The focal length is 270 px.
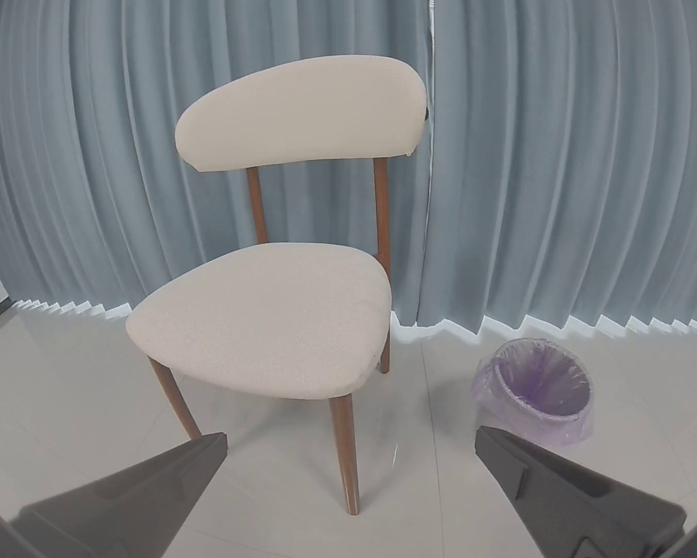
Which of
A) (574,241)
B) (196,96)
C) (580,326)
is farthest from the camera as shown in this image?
(580,326)

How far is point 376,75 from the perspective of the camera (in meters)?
0.37

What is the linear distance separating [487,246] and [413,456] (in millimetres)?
625

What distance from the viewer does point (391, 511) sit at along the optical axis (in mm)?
434

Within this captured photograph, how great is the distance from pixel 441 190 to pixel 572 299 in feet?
2.17

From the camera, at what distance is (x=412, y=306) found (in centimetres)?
90.3

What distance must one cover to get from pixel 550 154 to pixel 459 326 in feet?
2.16

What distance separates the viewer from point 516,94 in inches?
24.24

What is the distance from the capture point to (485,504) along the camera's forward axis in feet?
1.38

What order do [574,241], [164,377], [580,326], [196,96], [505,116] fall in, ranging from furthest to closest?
1. [580,326]
2. [574,241]
3. [196,96]
4. [505,116]
5. [164,377]

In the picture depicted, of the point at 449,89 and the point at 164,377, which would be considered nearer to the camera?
the point at 164,377

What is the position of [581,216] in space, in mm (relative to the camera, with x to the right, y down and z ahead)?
(780, -227, 715)

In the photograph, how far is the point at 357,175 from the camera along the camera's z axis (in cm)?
73.3

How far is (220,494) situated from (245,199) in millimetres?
827

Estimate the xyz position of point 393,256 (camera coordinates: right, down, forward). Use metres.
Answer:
(0.149, -0.075, 0.887)

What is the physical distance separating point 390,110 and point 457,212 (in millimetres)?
502

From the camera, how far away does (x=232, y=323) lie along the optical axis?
324 mm

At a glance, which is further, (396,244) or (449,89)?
(396,244)

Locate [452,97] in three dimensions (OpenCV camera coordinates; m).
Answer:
(0.275, -0.487, 0.612)

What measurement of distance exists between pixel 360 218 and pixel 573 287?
812mm

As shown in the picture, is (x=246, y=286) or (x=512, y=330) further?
(x=512, y=330)

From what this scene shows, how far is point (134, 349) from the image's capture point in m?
0.90

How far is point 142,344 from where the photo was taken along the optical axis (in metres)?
0.30
